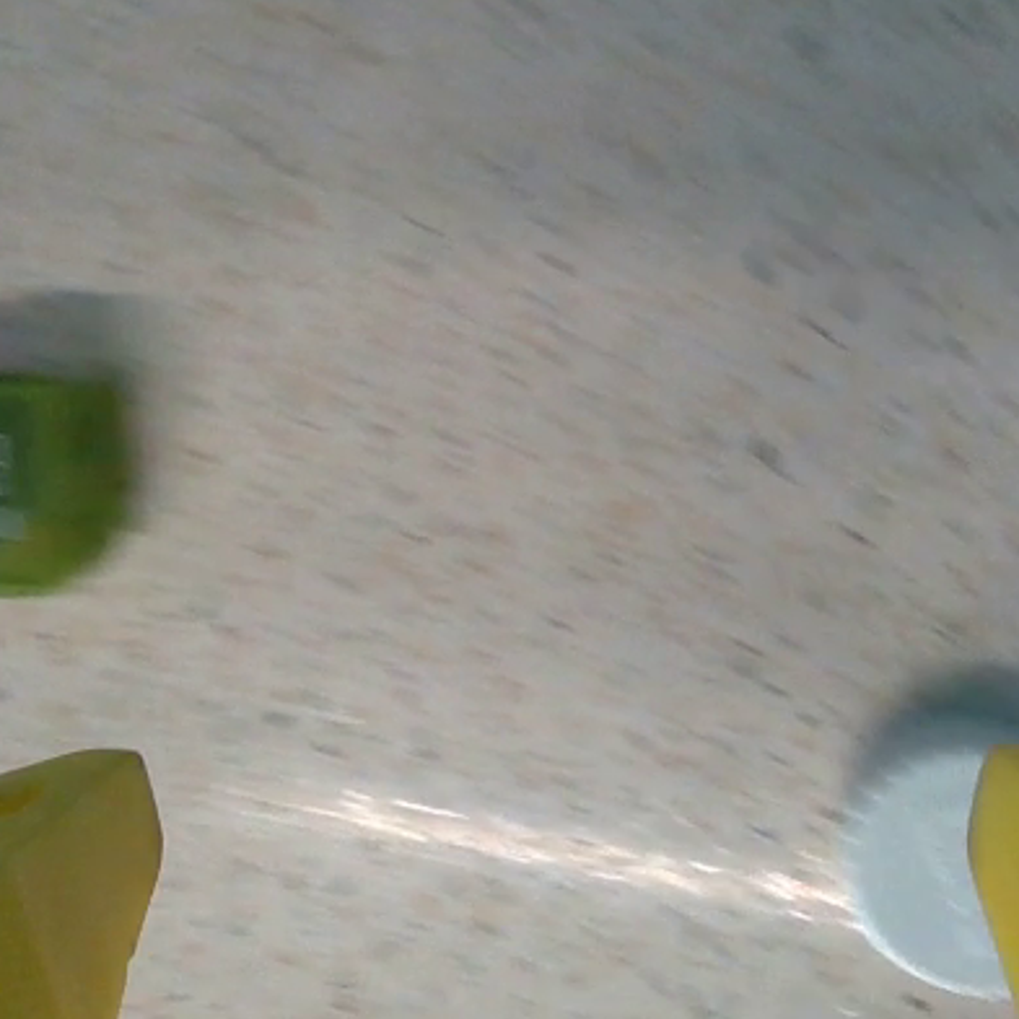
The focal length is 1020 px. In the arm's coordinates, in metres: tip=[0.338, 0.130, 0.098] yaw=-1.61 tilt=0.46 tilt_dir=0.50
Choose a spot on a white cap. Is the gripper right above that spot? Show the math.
White cap: at (911, 867)
Going straight down, the gripper lands at: (684, 586)
Gap right in the image ≈ 0.038 m
Gap up in the image ≈ -0.042 m
Image right, in the arm's axes = (cos(yaw), sin(yaw)) = (cos(-1.61), sin(-1.61)) = (-0.039, -0.999)
Image up, in the arm's axes = (-sin(yaw), cos(yaw)) = (0.999, -0.039)
Move = gap right × image right + gap up × image up = 0.038 × (-0.039, -0.999) + (-0.042) × (0.999, -0.039) = (-0.043, -0.036) m
Target = tip + move = (0.338, 0.130) + (-0.043, -0.036) = (0.295, 0.094) m
Distance to move = √((-0.043)² + (-0.036)²) = 0.056 m
Lined up (within 0.02 m)? 0.056 ≥ 0.02, so no
